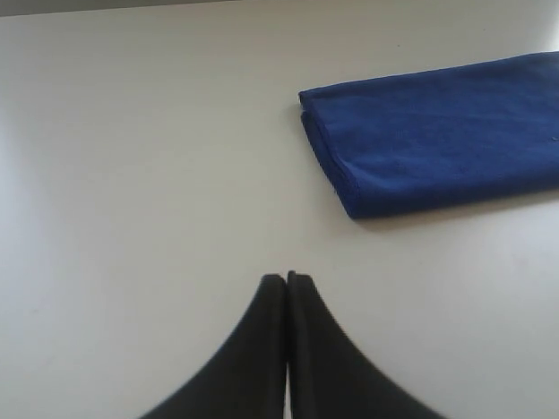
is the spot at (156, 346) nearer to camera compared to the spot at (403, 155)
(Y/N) Y
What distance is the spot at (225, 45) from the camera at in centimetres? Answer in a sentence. The depth is 50.7 cm.
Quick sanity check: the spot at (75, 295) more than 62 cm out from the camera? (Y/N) N
